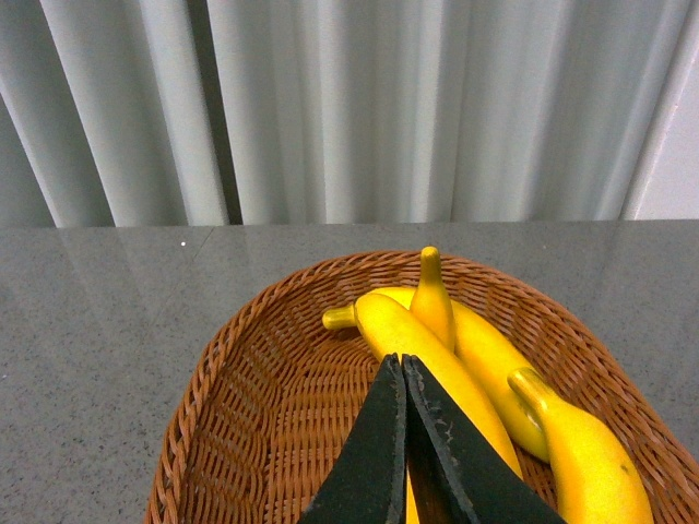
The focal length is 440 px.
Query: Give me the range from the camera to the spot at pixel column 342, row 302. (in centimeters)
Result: 37.1
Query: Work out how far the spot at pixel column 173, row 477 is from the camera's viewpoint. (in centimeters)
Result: 20.3
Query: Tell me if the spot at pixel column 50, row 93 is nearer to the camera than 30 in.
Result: Yep
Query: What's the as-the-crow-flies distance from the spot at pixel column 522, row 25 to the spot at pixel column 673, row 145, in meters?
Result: 0.245
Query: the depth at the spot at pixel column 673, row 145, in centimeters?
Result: 53.4
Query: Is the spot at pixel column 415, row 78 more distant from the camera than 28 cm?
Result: Yep
